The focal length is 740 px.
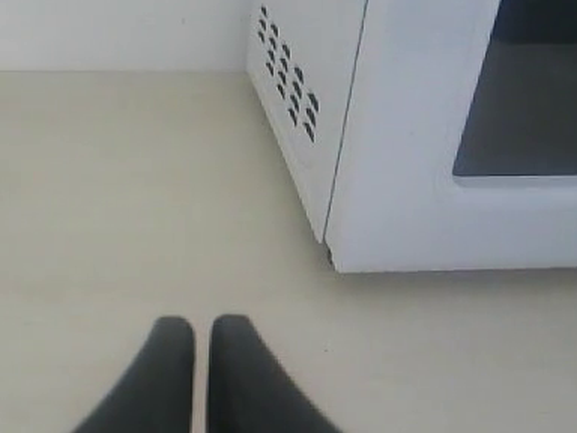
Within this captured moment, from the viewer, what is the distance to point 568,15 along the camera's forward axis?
36.0 centimetres

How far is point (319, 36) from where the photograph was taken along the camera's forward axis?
429 millimetres

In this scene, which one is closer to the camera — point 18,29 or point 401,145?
point 401,145

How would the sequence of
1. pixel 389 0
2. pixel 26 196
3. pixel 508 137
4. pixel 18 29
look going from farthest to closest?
pixel 18 29, pixel 26 196, pixel 508 137, pixel 389 0

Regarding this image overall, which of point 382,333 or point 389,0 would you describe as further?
point 382,333

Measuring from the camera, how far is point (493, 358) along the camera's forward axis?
15.60 inches

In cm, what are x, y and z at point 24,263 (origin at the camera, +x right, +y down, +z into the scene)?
(-15.1, 2.7, 41.2)

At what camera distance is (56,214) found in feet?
1.49

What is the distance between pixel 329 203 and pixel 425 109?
77 mm

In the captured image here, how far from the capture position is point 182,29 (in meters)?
0.62

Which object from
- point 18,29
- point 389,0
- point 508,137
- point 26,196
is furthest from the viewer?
point 18,29

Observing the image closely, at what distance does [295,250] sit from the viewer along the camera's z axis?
455 millimetres

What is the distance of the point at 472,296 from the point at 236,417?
369 mm

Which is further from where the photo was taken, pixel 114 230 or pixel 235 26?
pixel 235 26

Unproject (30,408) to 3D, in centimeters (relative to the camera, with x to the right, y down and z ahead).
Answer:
(-11.7, 8.7, 33.0)

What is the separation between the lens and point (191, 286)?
41.5 cm

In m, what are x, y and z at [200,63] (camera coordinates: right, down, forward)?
(-0.078, -0.136, 0.649)

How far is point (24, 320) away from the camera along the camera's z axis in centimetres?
37.5

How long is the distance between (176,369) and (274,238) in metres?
0.37

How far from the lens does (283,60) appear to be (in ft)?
1.67

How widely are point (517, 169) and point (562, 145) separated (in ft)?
0.08

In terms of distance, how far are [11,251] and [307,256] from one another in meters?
0.17

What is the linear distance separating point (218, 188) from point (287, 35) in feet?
0.37
